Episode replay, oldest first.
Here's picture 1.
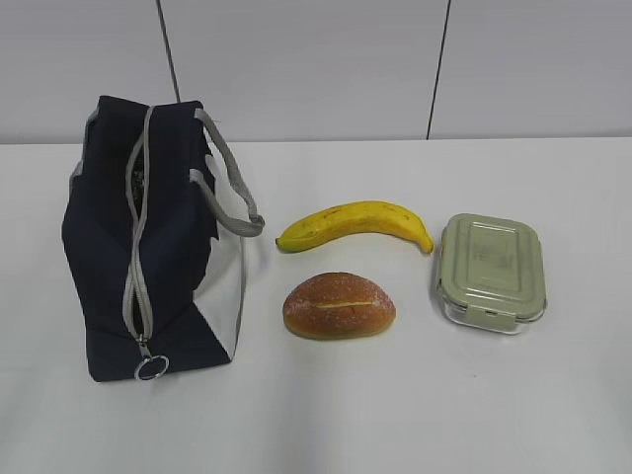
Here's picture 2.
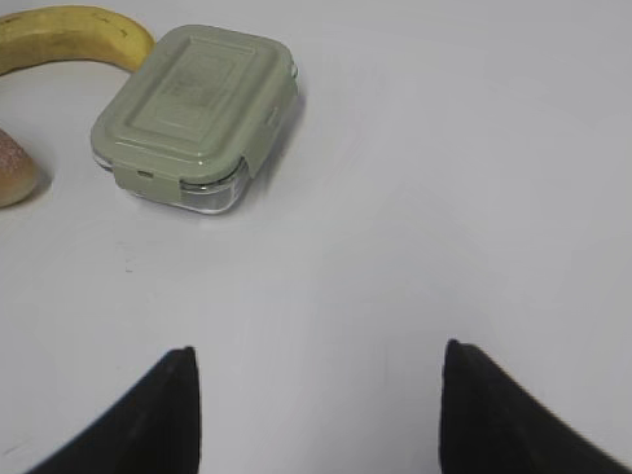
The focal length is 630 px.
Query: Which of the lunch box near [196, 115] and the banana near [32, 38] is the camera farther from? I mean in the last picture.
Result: the banana
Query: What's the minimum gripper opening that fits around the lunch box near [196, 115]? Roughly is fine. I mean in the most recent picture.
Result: about 4 in
